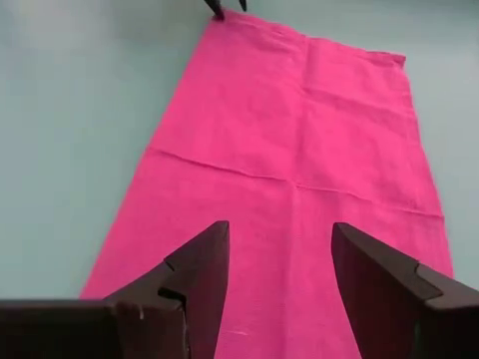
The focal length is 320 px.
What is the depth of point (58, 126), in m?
0.254
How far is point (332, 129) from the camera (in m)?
0.288
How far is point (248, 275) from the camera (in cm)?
20.1
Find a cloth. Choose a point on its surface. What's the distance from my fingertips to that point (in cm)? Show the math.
Where the fingertips would meet: pixel (280, 235), depth ≈ 10.9 cm
Cloth: pixel (283, 154), depth ≈ 26.0 cm
Ahead = object depth - fingertip depth = 26.0 - 10.9 = 15.1 cm
Right of the fingertips ≈ 1.7 cm
Down from the fingertips ≈ -4.0 cm
Straight-line distance = √(ahead² + right² + down²) = √(15.1² + 1.7² + (-4.0)²) = 15.7 cm
